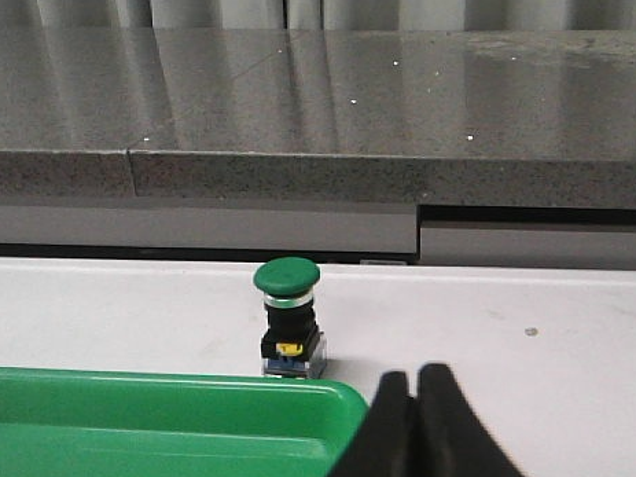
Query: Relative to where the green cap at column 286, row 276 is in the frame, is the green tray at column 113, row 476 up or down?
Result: down
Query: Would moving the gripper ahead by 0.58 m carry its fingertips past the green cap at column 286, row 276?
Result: yes
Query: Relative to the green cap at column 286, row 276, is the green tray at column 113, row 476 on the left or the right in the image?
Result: left
